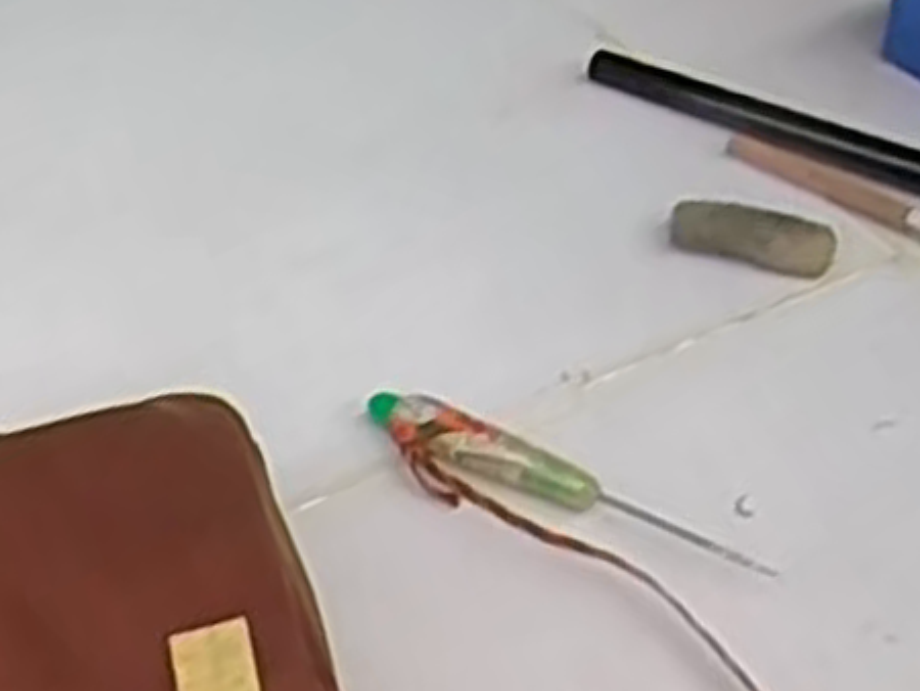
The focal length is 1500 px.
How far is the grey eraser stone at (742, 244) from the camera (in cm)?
48.8
